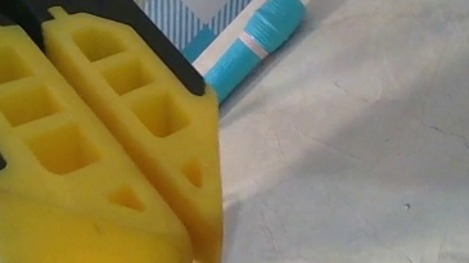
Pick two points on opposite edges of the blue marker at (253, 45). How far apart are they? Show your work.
Physical size ≈ 3.5 cm
Endpoints: (241, 33), (265, 57)
Size in pixels = sqrt((265 - 241)^2 + (57 - 33)^2) = 34 px
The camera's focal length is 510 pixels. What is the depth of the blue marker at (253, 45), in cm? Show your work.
Depth = focal length * physical size / size in pixels = 510 * 3.5 / 34 = 52.5 cm
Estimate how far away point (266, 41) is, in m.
0.523
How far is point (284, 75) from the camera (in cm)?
51.3
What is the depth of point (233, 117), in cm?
53.4
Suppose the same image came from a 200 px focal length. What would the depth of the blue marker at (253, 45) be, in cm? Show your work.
Depth = focal length * physical size / size in pixels = 200 * 3.5 / 34 = 20.6 cm
